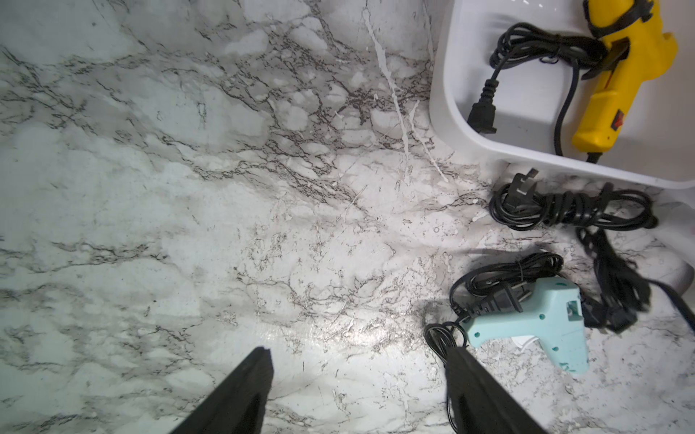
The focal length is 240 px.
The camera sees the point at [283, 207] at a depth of 23 centimetres.
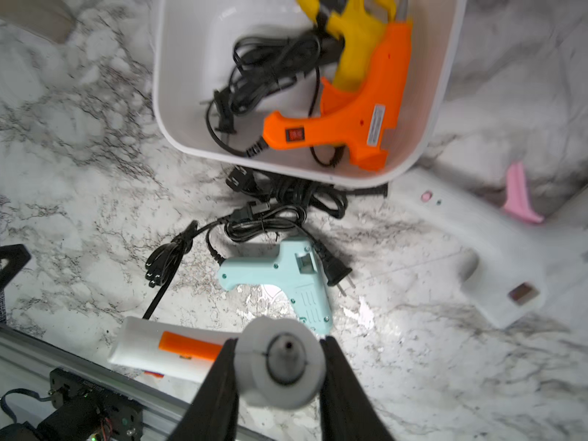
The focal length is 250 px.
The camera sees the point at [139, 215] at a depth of 32 centimetres.
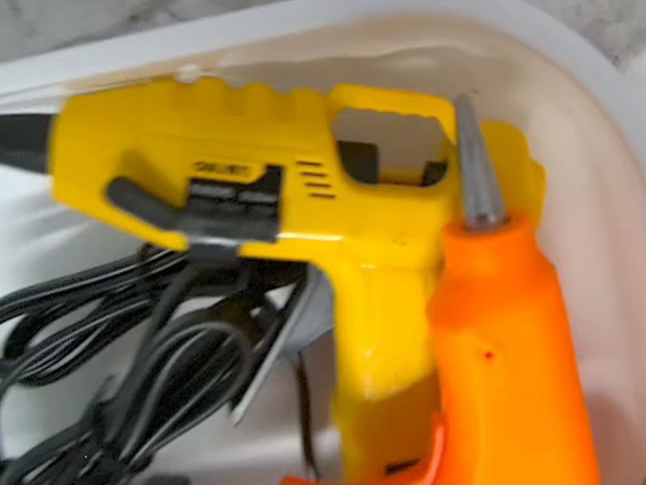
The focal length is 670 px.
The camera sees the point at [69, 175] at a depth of 15 centimetres.
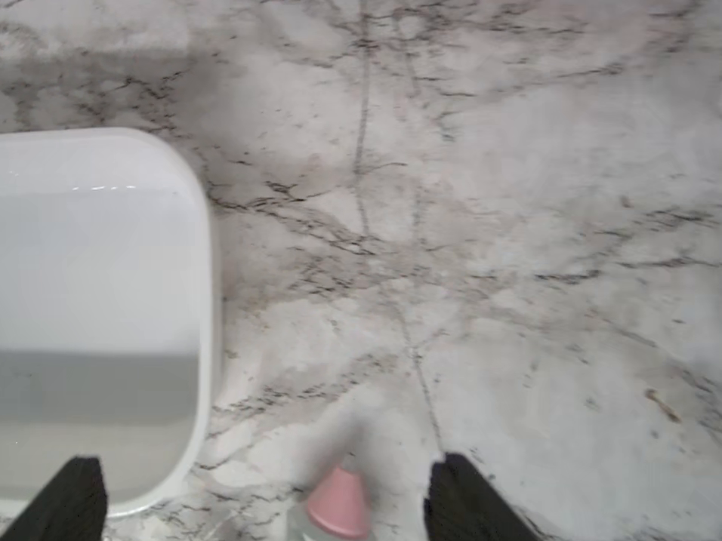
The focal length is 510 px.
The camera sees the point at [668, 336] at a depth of 29 centimetres.
